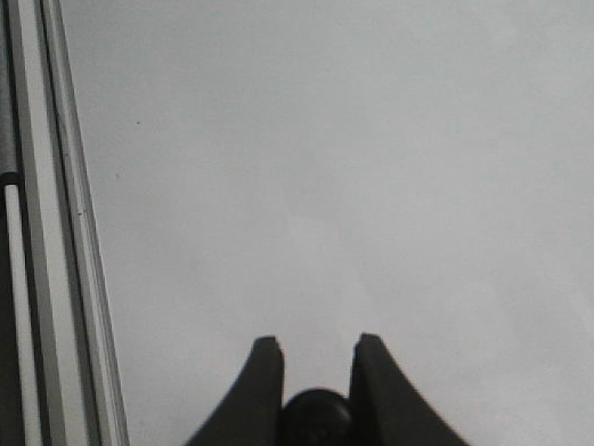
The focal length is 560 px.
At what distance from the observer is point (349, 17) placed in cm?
26.1

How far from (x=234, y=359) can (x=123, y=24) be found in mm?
241

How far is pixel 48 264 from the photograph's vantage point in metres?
0.383

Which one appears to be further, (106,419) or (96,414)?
(96,414)

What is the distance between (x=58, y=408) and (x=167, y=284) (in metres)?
0.116

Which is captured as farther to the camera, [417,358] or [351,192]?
[351,192]

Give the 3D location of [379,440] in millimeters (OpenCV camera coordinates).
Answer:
(11, 30, 78)

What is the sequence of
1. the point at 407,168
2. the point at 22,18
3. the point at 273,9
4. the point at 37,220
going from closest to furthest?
the point at 407,168, the point at 273,9, the point at 37,220, the point at 22,18

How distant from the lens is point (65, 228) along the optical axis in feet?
1.326

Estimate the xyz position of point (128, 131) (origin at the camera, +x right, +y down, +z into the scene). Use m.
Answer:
(-0.104, -0.056, 0.350)

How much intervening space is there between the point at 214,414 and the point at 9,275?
41.7 cm

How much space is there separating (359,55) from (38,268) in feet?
0.880

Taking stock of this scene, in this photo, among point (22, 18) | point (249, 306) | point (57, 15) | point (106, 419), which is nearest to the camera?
point (249, 306)

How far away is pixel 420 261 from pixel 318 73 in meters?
0.102

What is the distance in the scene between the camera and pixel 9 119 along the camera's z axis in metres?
0.484

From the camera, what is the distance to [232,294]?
0.876 feet

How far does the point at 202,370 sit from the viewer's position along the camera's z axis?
272mm

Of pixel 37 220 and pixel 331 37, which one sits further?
pixel 37 220

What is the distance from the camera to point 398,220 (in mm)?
225

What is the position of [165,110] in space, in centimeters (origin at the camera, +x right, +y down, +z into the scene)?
(-7.6, -6.5, 32.8)

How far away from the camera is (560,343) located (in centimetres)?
19.5

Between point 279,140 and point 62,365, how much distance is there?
0.677 feet

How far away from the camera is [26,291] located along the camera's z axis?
0.421 m
